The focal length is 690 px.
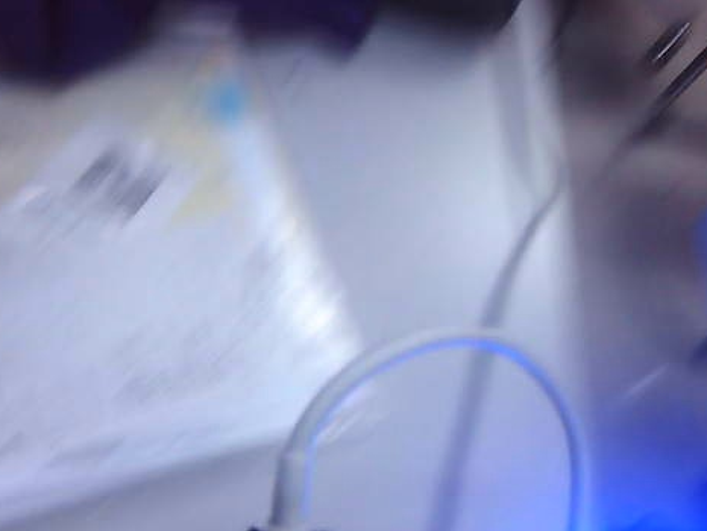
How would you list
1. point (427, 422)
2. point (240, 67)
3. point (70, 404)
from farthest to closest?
point (240, 67) > point (427, 422) > point (70, 404)

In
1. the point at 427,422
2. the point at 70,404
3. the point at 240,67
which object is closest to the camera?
the point at 70,404

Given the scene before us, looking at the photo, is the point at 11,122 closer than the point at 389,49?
Yes

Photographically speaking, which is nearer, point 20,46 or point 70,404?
point 70,404

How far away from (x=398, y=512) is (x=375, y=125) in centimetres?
18.8

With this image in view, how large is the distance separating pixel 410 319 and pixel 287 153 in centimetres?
9.7

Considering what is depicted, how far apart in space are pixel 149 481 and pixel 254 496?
3.8 centimetres

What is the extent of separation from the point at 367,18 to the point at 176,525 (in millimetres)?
272

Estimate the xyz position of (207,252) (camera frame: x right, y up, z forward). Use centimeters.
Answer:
(-6.1, 0.5, 28.5)

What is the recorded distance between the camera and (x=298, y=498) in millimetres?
98

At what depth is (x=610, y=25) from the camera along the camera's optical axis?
5.056 ft

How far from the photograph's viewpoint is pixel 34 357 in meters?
0.25

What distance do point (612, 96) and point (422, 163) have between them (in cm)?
122.8

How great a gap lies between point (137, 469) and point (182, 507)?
2.1 centimetres

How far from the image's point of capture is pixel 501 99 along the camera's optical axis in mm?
383

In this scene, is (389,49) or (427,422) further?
(389,49)

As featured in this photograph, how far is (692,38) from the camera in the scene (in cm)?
159.1

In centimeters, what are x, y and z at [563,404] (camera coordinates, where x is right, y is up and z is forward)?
(9.4, -6.2, 30.7)

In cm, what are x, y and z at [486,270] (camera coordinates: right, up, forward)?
(6.4, -0.3, 33.0)

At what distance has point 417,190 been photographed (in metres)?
0.34

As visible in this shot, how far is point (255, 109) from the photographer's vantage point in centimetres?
32.6

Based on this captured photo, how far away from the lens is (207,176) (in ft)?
0.99

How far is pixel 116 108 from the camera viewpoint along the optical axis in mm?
306
